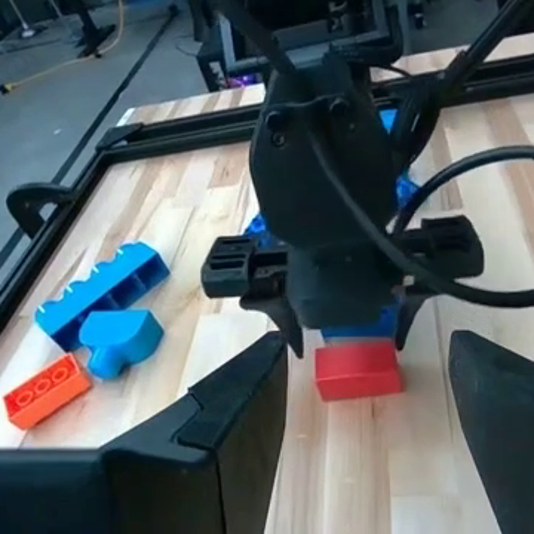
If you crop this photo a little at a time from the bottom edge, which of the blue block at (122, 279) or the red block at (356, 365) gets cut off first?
The red block
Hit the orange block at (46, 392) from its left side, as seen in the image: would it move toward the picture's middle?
Yes
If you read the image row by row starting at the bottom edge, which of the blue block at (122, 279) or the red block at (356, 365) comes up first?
The red block
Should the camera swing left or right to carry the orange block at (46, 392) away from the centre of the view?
Right
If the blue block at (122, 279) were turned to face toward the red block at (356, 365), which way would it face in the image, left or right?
Right
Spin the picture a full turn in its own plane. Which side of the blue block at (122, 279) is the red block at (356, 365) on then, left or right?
Right
